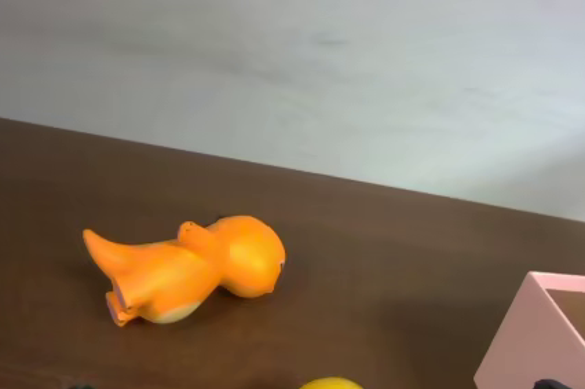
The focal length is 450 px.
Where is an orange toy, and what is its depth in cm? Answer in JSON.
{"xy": [167, 274], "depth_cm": 30.6}
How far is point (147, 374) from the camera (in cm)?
29.5
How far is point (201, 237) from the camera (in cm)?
33.6
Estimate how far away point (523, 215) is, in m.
0.62
